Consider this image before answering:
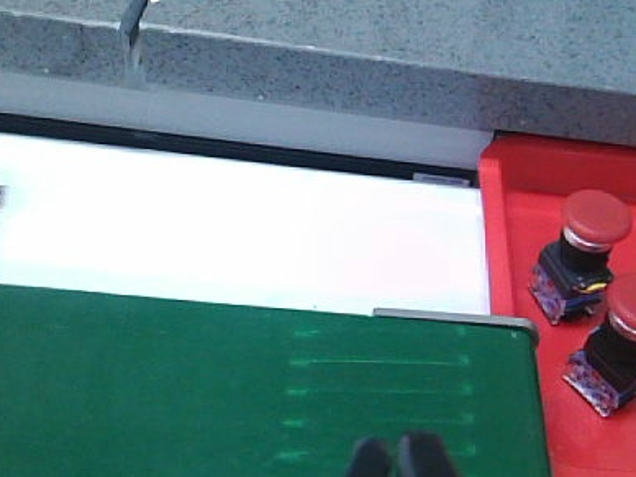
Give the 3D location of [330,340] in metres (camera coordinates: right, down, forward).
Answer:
(0.005, 0.045, 0.358)

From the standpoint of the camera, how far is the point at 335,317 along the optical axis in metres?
0.366

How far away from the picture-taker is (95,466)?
0.312 metres

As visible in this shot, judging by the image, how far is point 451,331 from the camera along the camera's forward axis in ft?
1.193

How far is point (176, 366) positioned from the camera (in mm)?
345

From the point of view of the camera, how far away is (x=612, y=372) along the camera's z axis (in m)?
0.395

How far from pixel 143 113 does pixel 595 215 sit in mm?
289

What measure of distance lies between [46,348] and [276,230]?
184mm

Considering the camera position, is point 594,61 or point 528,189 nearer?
point 594,61

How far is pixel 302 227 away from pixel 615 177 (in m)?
0.205

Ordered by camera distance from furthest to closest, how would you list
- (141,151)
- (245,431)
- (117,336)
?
1. (141,151)
2. (117,336)
3. (245,431)

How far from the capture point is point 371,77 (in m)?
0.475

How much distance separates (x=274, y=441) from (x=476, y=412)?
86 mm

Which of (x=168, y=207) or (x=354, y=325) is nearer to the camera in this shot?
(x=354, y=325)

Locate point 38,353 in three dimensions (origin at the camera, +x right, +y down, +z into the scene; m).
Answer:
(-0.115, 0.048, 0.345)

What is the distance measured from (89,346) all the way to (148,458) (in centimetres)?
6.0

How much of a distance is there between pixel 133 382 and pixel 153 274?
138 millimetres

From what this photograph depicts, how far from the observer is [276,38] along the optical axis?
472 millimetres

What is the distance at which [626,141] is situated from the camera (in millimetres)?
487

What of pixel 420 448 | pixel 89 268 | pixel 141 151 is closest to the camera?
pixel 420 448

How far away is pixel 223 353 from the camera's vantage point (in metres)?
0.350

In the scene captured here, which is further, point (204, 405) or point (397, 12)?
point (397, 12)

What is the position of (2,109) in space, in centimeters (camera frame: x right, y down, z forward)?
(-19.8, -8.1, 54.0)
